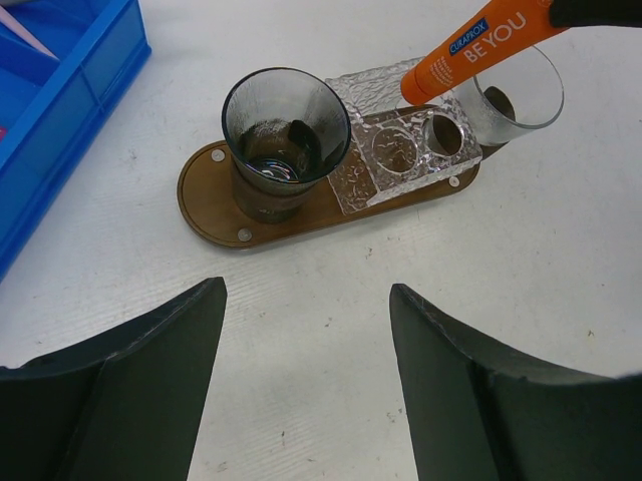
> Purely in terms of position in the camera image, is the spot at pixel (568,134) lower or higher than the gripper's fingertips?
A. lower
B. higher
B
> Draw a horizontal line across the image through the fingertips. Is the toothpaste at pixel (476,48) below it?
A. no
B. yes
A
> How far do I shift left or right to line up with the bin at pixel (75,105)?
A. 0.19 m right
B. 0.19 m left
B
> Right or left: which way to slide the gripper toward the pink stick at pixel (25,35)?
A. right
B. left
B
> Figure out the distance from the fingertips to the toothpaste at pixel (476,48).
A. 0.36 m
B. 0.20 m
B
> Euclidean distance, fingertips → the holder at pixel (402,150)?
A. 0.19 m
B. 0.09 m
A
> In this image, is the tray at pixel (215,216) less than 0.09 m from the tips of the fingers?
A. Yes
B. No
B
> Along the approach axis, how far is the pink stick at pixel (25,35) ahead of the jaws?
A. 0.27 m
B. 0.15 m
A
